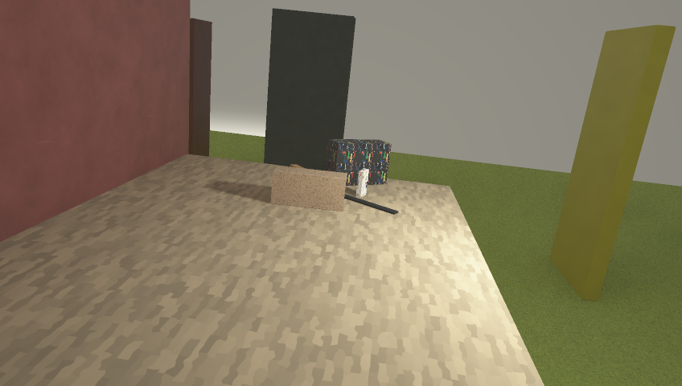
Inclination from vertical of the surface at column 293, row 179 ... 0 deg
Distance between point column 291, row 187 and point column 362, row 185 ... 19.0 centimetres
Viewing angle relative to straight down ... 74 deg
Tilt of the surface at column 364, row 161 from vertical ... 0 deg
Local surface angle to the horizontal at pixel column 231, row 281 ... 0 deg
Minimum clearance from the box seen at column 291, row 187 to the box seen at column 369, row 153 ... 13.8 centimetres
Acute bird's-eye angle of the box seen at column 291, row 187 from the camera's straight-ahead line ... 89 deg
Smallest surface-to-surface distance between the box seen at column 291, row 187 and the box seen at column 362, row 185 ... 7.3 centimetres
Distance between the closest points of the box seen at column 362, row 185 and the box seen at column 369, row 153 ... 6.6 centimetres
